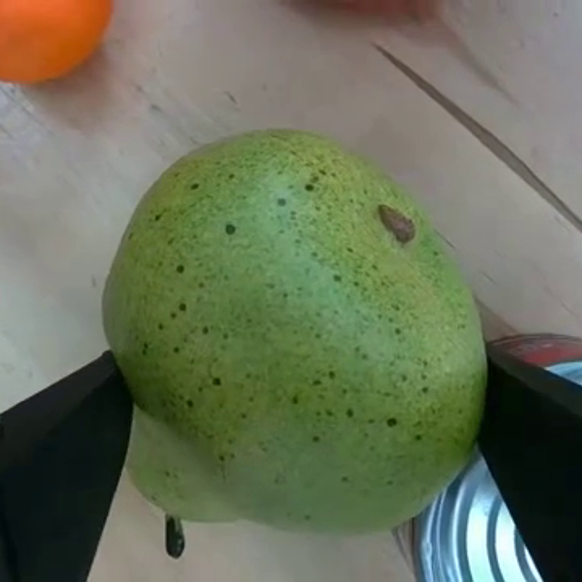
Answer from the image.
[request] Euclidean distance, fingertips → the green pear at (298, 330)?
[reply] About 3.4 centimetres.
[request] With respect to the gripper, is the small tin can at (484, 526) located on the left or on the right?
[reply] Right.
